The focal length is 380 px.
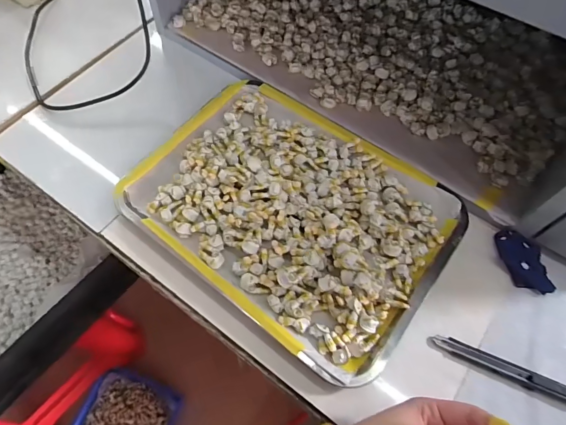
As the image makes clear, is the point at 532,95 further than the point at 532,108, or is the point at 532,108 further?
the point at 532,95

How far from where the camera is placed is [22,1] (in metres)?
0.604

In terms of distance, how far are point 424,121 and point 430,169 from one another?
0.062 m

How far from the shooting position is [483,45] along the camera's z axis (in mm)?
578

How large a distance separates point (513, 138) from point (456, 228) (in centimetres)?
15.2

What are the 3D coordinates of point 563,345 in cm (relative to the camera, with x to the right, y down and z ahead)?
(27.0, 12.8, 39.0)

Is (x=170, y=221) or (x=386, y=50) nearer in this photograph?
(x=170, y=221)

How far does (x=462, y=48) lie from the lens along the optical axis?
1.787 ft

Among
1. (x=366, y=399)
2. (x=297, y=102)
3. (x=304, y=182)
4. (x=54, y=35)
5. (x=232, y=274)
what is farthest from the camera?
(x=54, y=35)

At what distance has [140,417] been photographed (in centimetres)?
94.3

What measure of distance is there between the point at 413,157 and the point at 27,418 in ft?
3.207

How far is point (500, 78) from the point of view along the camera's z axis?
0.544 m

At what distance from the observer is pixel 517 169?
0.463 metres

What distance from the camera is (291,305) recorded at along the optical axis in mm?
381

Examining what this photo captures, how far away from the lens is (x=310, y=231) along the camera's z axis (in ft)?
1.380

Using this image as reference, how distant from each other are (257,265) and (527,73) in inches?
17.33

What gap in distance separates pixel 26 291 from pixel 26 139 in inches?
12.06

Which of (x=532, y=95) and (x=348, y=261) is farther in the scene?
(x=532, y=95)

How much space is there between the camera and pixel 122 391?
97.5 centimetres

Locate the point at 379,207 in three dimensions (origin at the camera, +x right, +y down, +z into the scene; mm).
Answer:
(110, -5, 450)

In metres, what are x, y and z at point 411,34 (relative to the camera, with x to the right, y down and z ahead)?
(0.183, -0.254, 0.562)

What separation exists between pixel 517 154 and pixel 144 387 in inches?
38.10

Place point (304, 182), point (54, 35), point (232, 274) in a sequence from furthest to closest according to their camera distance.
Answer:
point (54, 35) → point (304, 182) → point (232, 274)
